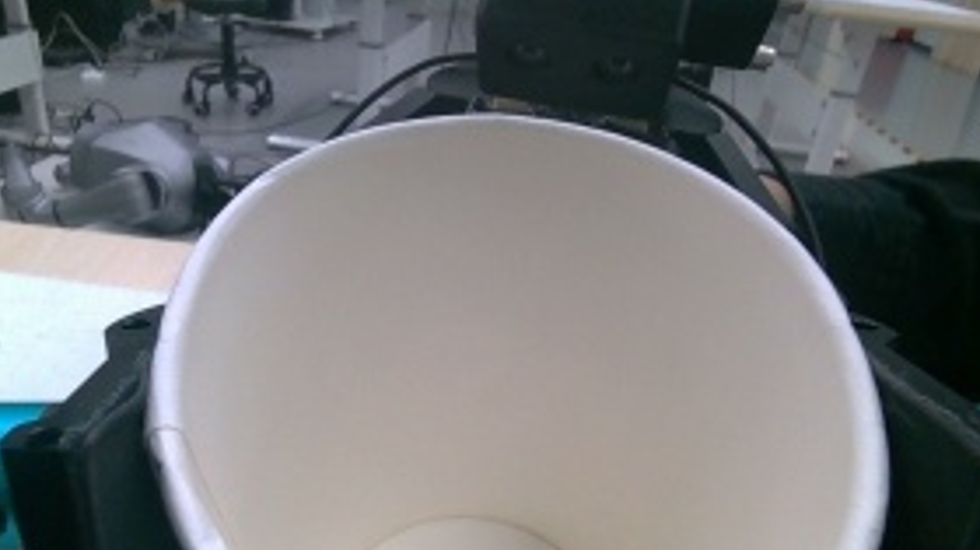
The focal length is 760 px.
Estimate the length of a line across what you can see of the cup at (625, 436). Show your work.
Physical span ~ 7.4 cm
Endpoints: (148, 436), (883, 436)
Span in the image = 883 - 148 = 735 px
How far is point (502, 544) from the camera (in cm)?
14.9
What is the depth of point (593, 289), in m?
0.117
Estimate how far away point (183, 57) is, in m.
3.484
